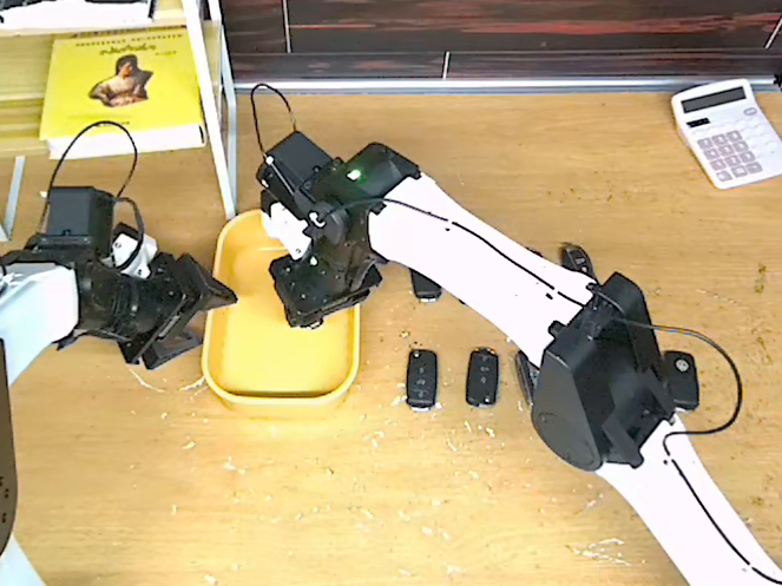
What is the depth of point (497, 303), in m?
0.635
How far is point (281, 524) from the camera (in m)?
0.858
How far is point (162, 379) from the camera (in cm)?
95.5
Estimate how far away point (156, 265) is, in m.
0.866
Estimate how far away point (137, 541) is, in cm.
85.1
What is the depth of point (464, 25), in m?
1.183
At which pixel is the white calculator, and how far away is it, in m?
(729, 124), 1.160 m
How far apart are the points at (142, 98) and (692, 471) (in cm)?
65.2
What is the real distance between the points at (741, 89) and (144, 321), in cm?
85.4
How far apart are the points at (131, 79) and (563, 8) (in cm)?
57.5
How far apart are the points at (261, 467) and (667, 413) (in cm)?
42.7
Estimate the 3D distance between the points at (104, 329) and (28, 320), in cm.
20.1
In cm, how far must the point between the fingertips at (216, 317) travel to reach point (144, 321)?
12.2
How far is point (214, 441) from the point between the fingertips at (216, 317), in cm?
12.9
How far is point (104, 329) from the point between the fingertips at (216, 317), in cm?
15.5
